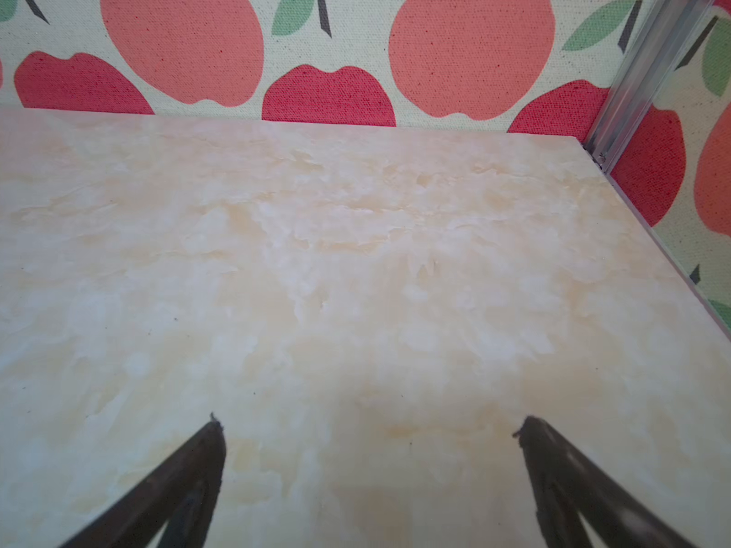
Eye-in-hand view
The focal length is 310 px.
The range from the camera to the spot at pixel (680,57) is 29.8 cm.
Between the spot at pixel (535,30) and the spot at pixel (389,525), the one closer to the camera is the spot at pixel (389,525).
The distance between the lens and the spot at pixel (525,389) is 17.6 cm.
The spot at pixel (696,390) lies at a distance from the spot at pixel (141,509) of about 26.3 cm.
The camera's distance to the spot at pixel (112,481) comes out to 15.0 cm.
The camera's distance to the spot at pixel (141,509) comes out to 7.0 cm.
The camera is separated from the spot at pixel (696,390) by 17.6 cm.
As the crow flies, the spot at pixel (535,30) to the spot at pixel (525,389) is 36.6 cm.
